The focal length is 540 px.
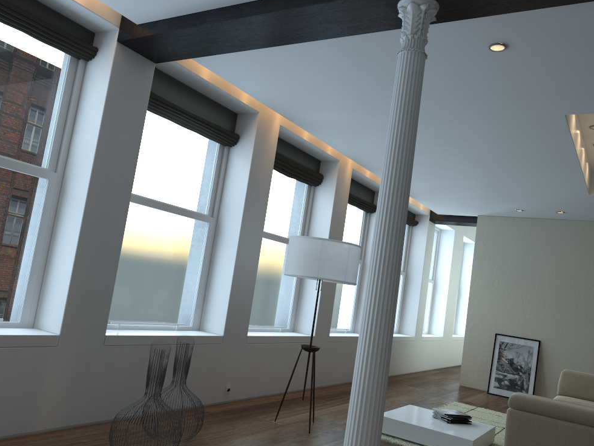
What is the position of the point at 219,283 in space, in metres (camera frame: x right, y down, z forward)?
(-0.79, 0.62, 5.50)

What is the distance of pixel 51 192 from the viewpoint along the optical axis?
407cm

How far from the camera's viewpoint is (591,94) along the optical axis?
4.03 m

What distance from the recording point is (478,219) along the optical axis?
956cm

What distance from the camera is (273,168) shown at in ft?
21.1

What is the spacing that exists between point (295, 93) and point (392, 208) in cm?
244

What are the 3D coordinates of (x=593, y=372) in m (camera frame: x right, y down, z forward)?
(4.55, 2.30, 8.22)

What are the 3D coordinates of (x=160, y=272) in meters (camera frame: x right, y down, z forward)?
(-1.29, 0.47, 5.04)

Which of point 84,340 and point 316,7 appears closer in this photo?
point 316,7

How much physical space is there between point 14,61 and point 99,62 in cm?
60

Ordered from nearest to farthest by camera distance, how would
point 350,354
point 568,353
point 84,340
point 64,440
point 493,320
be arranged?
point 64,440 < point 84,340 < point 350,354 < point 568,353 < point 493,320

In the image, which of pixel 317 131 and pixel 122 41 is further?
pixel 317 131

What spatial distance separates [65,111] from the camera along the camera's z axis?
13.7ft

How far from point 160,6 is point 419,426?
4.06 m

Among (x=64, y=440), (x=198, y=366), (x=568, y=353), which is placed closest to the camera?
(x=64, y=440)

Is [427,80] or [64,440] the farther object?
[427,80]

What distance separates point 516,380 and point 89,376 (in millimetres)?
7009

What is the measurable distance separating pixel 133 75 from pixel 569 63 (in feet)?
10.4

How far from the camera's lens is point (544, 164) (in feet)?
19.5

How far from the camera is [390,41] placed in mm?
3667

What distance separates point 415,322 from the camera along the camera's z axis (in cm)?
1010

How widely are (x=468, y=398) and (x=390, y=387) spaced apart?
1.20 metres

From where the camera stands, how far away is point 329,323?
7.20 metres
